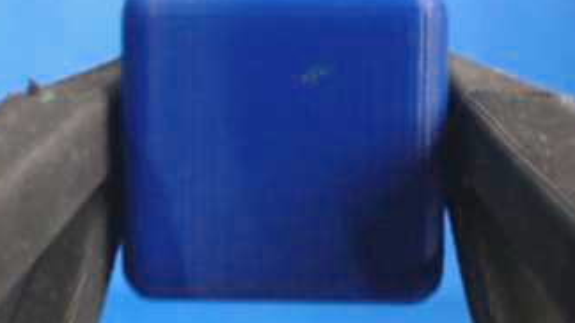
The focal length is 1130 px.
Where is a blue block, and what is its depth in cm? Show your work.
Location: (283, 135)
Endpoints: (121, 136), (441, 136)
Span in the image = 441 - 121 = 320 px
Actual span ~ 4.0 cm
Depth = focal length * actual span / span in the image = 1130 * 4.0 / 320 = 14.1 cm
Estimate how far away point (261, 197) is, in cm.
14.2
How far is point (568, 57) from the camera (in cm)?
49.3
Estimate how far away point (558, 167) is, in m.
0.111
